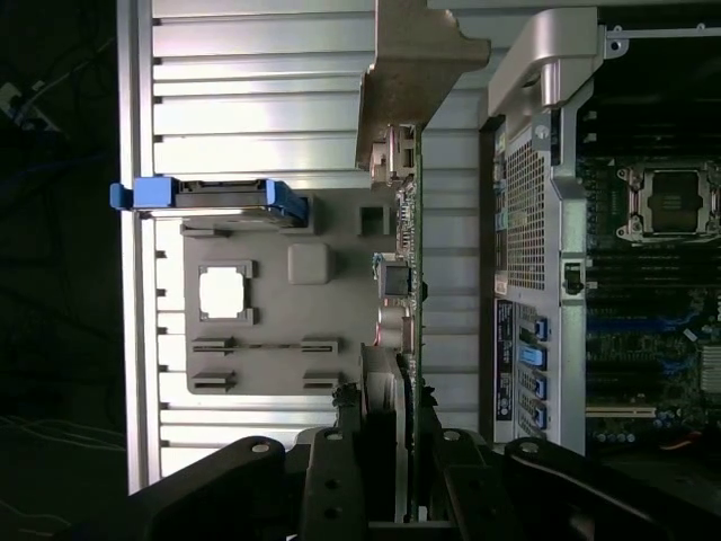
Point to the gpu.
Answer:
(408, 258)

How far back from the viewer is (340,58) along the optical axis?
1.458ft

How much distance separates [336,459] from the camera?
3.84 inches

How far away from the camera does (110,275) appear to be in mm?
1302

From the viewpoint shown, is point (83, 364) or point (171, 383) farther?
point (83, 364)

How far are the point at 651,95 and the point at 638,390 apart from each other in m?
0.276

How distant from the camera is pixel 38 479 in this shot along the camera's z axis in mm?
1371

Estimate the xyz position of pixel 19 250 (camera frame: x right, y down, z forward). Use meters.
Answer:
(-1.028, -0.077, 1.327)

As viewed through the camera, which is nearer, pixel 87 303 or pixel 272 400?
pixel 272 400

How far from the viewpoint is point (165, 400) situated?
0.467 metres

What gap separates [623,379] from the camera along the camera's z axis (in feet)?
1.388

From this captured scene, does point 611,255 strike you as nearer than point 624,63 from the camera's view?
No

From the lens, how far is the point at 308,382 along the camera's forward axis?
43.0 centimetres

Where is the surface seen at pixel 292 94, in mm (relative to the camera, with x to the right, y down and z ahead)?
(-68, -185, 449)

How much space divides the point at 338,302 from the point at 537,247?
205mm

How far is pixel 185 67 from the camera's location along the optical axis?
0.456 m

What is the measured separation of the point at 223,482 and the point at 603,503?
74 millimetres

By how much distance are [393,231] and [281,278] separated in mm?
123
